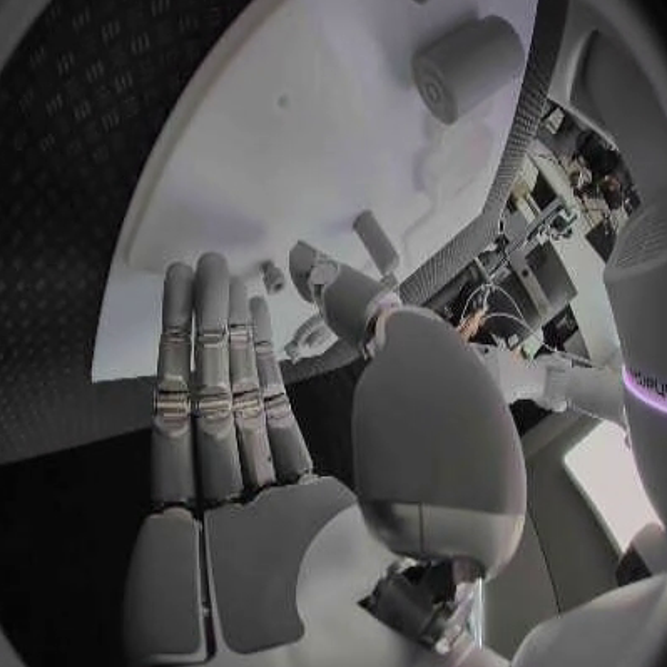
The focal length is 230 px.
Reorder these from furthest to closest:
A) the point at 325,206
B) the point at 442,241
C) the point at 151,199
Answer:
1. the point at 442,241
2. the point at 325,206
3. the point at 151,199

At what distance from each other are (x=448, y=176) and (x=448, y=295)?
1431 millimetres

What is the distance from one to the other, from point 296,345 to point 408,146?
22.5 cm

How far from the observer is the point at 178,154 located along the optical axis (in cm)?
6.1

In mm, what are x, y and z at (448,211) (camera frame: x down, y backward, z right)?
(-127, -255, 149)

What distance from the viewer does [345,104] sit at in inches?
3.56

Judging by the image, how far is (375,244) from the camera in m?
0.148

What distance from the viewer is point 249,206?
104mm

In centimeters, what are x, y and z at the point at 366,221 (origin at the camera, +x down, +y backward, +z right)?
(-6.4, -15.3, 2.4)

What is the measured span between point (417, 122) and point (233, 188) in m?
0.123

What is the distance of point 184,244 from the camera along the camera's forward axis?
9.3cm

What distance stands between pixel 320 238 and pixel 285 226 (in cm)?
3.9

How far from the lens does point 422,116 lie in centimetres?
11.8

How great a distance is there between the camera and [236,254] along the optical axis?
4.86 inches

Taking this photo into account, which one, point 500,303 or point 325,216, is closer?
point 325,216

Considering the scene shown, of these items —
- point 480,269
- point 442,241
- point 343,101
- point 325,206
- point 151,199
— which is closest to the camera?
point 151,199

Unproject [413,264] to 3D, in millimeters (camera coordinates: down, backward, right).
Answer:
(-90, -351, 132)

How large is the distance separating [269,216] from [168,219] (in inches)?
2.23

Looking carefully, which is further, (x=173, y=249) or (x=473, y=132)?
(x=473, y=132)

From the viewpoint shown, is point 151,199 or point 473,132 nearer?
point 151,199

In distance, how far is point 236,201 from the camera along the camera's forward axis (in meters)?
0.097

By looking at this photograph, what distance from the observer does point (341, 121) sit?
0.318ft

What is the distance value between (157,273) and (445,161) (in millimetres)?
227
